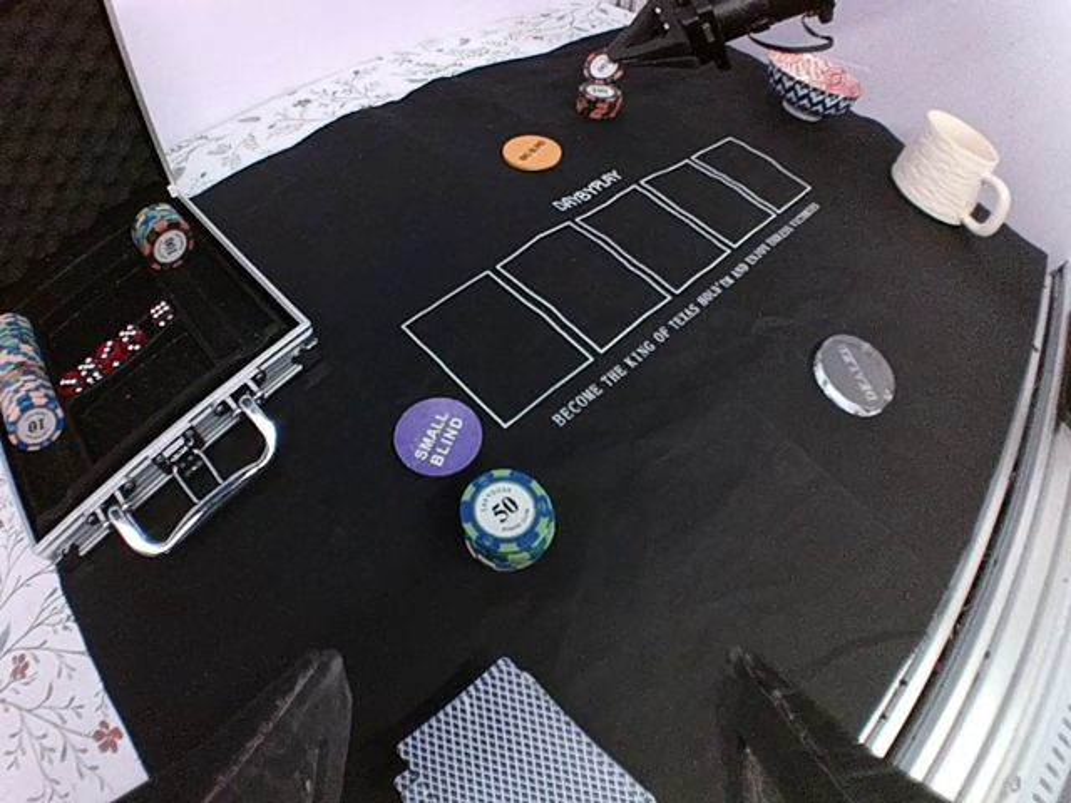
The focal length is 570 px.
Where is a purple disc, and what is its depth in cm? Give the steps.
Location: (437, 434)
Edge pixels: (394, 437), (481, 437)
Apparent size = 481 - 394 = 87 px
Physical size ≈ 4.7 cm
Distance = focal length × physical size / apparent size = 570 × 4.7 / 87 = 30.8 cm
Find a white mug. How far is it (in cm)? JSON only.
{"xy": [942, 168], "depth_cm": 42.5}
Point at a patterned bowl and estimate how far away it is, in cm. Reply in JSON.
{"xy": [815, 87], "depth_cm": 48.2}
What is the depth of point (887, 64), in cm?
52.8
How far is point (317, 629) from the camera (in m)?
0.240
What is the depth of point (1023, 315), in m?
0.398
